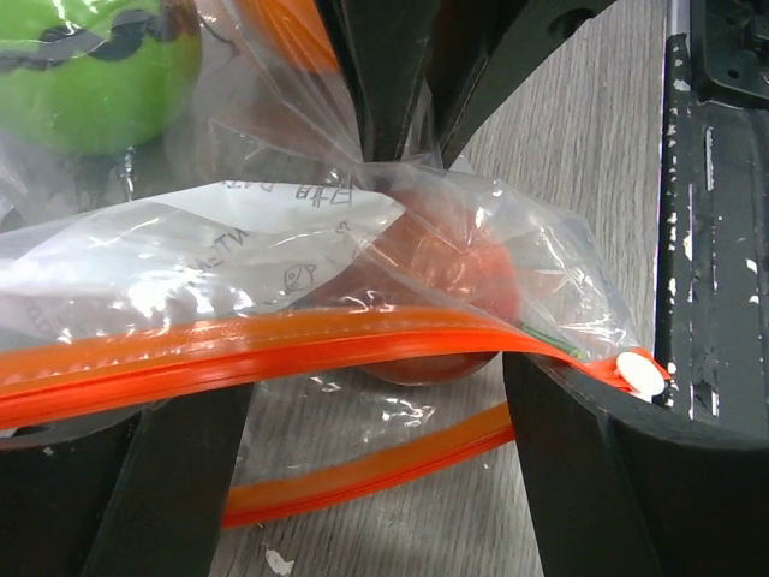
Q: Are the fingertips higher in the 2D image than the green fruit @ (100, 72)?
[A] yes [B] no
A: B
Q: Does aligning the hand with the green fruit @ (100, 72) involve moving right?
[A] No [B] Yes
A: A
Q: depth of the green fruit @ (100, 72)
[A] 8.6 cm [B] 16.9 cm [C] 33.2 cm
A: B
